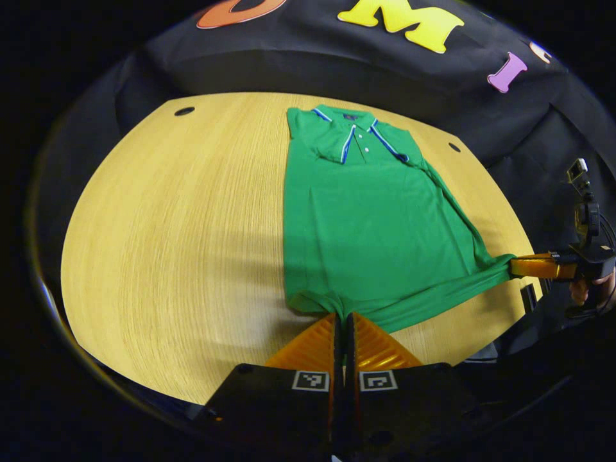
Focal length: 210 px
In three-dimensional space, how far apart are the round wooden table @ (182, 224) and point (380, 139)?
41.3 centimeters.
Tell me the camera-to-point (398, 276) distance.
21.7 centimeters.
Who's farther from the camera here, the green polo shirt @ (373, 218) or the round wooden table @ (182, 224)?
The green polo shirt.
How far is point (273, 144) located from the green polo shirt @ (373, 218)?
21.7 centimeters.
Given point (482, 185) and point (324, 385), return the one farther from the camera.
Point (482, 185).
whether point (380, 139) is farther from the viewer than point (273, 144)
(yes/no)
Yes.
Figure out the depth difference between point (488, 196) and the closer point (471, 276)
17.2 centimeters.
